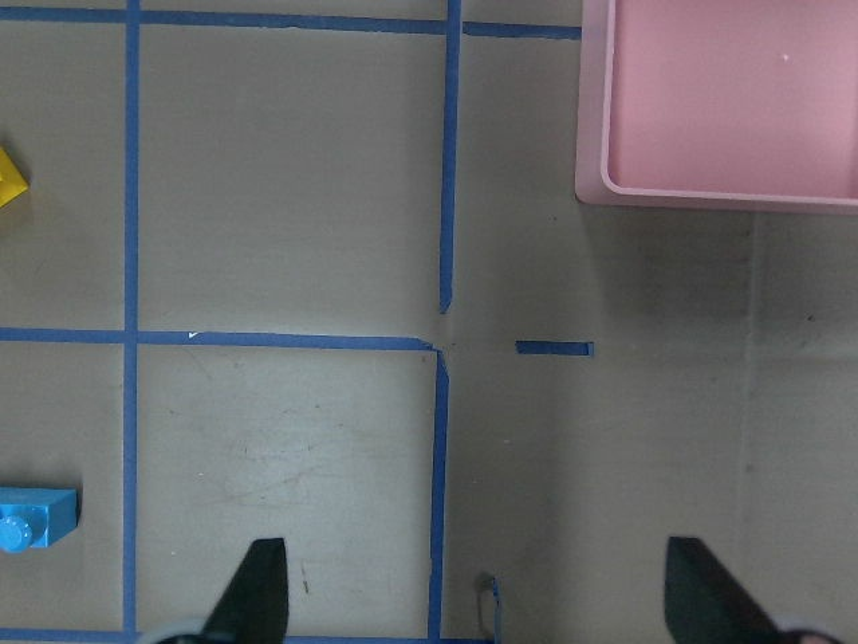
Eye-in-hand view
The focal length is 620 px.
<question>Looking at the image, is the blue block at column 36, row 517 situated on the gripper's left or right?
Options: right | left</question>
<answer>left</answer>
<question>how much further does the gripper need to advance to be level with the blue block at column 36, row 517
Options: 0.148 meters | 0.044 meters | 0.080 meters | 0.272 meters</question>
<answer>0.272 meters</answer>
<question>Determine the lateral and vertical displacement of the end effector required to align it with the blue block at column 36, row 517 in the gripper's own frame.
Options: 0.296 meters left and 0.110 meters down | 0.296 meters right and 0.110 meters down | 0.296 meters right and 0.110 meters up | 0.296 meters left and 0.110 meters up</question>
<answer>0.296 meters left and 0.110 meters down</answer>
